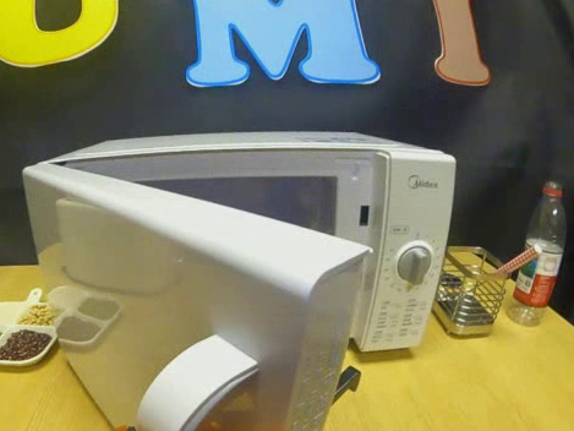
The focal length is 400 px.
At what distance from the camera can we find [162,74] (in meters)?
0.664

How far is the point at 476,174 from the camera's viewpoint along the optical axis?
2.541 ft

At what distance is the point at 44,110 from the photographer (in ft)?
2.075

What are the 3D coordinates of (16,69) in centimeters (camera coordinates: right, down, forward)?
(-48.0, -35.2, 59.7)

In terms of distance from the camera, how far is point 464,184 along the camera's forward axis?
30.53 inches

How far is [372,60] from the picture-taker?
69.4 cm

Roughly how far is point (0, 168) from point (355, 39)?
737 mm

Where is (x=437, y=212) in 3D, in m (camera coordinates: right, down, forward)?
(0.149, -0.008, 0.375)

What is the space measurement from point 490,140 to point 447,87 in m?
0.149

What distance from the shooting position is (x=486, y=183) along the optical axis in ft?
2.573

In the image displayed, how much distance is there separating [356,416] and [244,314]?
28.8cm

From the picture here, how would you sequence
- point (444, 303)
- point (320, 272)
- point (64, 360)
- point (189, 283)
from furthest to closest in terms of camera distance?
point (444, 303) → point (64, 360) → point (189, 283) → point (320, 272)

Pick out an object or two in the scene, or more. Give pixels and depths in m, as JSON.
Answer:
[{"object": "white door", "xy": [216, 305], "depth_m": 0.126}, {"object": "pale curved handle", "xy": [185, 415], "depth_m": 0.101}]

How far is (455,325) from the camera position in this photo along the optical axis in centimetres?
47.5

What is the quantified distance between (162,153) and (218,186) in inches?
2.49

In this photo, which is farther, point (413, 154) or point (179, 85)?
point (179, 85)

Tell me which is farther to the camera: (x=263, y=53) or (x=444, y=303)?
(x=263, y=53)

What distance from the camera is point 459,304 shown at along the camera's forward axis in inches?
19.18
